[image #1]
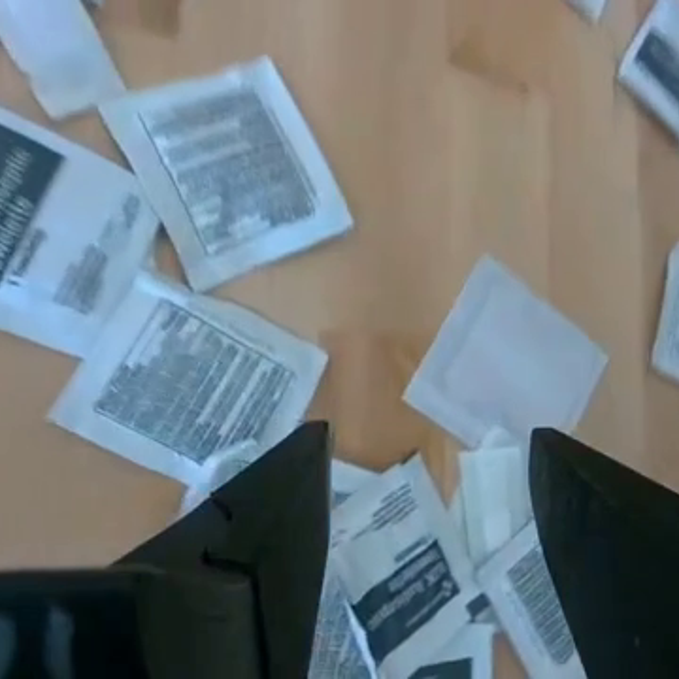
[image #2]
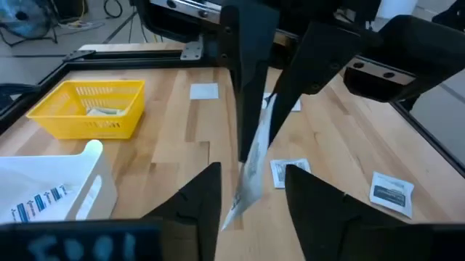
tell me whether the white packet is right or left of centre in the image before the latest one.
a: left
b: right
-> a
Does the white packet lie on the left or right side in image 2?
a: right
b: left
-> a
